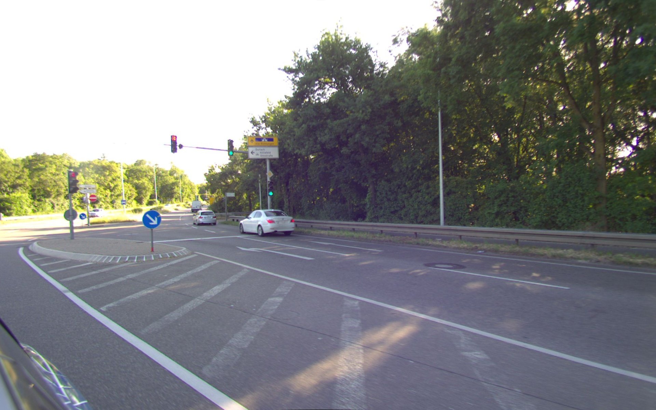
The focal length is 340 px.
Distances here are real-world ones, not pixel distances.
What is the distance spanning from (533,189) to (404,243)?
5.45 m

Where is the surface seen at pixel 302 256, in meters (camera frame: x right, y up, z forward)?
(-0.64, -1.62, 10.76)

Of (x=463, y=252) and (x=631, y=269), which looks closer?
(x=631, y=269)

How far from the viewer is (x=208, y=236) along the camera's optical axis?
784 inches

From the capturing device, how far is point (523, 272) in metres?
7.82

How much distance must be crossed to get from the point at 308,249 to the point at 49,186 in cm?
7312

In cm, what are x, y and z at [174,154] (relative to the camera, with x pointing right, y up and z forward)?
(-976, 313, 2241)

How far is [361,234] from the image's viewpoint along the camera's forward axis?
16487 millimetres

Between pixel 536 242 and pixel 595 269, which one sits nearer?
pixel 595 269

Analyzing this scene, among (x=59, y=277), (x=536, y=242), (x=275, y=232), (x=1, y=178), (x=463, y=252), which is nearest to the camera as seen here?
(x=59, y=277)

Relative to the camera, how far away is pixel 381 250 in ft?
40.8

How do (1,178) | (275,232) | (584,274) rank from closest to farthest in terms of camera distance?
(584,274) < (275,232) < (1,178)

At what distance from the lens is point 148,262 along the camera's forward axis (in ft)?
33.7

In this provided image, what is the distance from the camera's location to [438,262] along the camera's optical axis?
30.5ft

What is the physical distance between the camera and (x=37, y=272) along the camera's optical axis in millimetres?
8928

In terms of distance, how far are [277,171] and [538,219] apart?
64.6ft

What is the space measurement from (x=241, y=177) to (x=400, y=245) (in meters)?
37.6

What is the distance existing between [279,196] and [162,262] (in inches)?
923

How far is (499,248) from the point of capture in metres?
10.7

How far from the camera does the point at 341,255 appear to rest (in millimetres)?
10860

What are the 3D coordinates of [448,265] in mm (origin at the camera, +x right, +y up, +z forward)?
(3313, -1581, 8975)

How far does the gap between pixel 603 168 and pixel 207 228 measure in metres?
26.0
